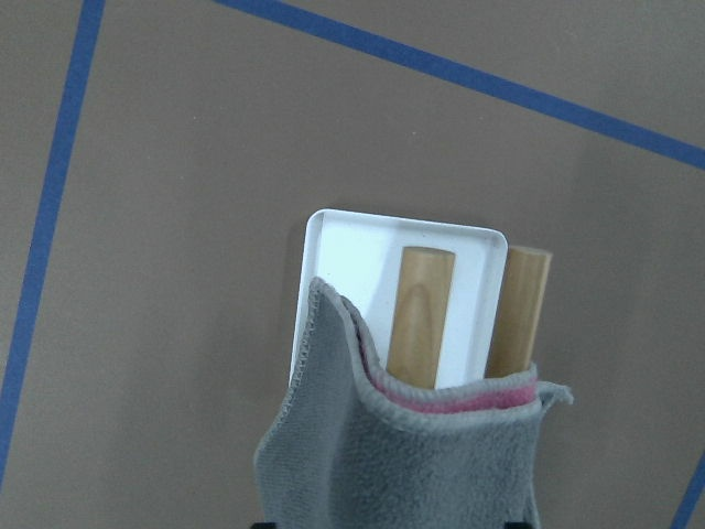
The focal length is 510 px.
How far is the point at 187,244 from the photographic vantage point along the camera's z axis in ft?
0.870

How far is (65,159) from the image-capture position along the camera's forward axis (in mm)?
254

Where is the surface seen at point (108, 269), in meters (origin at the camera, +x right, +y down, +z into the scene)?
(-0.126, 0.001, 0.265)

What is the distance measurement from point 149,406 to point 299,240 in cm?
12.2

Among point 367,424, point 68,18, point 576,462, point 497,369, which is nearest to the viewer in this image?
point 367,424

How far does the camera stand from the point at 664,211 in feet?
0.913

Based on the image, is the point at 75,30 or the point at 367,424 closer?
the point at 367,424

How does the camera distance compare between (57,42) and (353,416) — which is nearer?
(353,416)

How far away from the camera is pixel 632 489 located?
1.008 feet

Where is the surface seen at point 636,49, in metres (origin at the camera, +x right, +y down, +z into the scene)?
(0.145, -0.112, 0.262)

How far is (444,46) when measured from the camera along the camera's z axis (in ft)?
0.841

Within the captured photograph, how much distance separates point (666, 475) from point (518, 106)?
0.237 m

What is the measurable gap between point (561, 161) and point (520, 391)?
0.150 m

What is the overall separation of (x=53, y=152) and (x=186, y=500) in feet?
0.656

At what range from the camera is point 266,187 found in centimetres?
26.3

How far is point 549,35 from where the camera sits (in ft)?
0.848

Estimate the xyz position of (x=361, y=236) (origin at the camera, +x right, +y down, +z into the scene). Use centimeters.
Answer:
(0.5, -1.6, 26.8)

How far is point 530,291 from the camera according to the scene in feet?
0.561

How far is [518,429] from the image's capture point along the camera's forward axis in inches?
6.54

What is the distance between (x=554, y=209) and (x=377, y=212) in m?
0.095

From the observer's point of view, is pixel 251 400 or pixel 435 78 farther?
pixel 251 400

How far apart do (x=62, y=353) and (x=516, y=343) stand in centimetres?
23.1

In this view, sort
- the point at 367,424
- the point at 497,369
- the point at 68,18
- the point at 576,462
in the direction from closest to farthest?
the point at 367,424
the point at 497,369
the point at 68,18
the point at 576,462
